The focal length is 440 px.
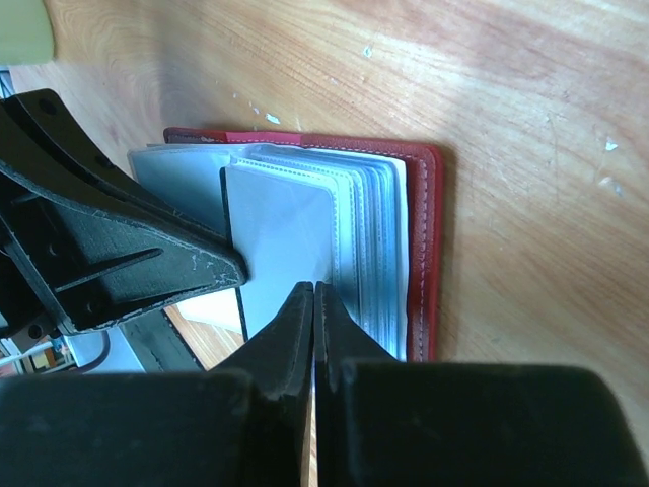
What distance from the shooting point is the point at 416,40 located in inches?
4.47

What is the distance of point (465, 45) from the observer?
0.104m

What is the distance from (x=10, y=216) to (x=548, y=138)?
184 millimetres

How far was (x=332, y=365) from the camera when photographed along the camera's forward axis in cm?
7.8

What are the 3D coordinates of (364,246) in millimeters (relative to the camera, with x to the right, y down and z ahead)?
(12, 1, 134)

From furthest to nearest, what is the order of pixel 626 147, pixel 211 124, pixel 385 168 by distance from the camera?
1. pixel 211 124
2. pixel 385 168
3. pixel 626 147

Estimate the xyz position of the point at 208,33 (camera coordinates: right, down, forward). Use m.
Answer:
(-0.050, -0.090, 0.183)

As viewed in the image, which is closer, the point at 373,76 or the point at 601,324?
the point at 601,324

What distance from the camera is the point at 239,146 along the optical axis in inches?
6.51

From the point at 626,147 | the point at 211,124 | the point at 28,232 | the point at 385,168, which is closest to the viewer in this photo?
the point at 626,147

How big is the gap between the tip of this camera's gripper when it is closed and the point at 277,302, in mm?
27

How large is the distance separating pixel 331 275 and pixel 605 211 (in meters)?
0.081

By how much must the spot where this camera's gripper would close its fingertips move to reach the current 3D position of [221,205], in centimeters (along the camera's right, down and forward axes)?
(-3.3, -3.3, 2.8)

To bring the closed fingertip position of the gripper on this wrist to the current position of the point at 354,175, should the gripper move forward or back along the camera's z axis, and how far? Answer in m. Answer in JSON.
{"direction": "back", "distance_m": 0.021}

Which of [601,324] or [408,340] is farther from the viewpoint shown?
[408,340]

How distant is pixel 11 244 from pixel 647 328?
207mm

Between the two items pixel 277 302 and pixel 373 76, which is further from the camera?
pixel 277 302

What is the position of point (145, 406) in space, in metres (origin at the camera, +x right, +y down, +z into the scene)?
(-0.013, 0.012, 0.032)

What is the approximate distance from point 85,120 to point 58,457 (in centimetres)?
38.7

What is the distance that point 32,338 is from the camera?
17.9 centimetres

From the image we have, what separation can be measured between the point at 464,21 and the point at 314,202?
0.066 m

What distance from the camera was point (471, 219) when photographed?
0.118m

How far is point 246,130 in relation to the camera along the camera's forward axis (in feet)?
0.603

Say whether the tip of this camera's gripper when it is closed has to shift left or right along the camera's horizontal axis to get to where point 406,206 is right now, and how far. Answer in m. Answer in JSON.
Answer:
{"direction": "right", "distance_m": 0.032}

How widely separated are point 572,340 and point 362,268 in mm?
59

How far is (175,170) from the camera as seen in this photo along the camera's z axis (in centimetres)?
19.0

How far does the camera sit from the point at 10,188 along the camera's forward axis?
0.543ft
